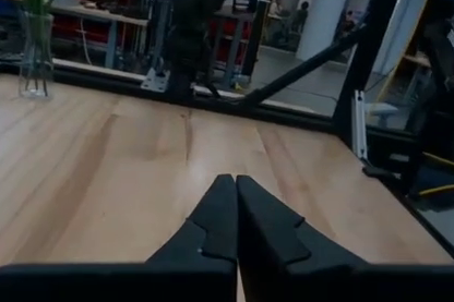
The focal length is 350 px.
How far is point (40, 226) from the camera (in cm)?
33.4
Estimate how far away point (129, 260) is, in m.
0.318
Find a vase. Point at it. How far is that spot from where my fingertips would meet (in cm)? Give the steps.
Where the fingertips would meet: pixel (240, 194), depth ≈ 11.0 cm
Vase: pixel (36, 60), depth ≈ 61.1 cm
Ahead = object depth - fingertip depth = 61.1 - 11.0 = 50.1 cm
Right of the fingertips ≈ -30.7 cm
Down from the fingertips ≈ -14.5 cm
Distance = sqrt(ahead^2 + right^2 + down^2) = sqrt(50.1^2 + (-30.7)^2 + (-14.5)^2) = 60.5 cm
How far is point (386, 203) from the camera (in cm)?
53.1
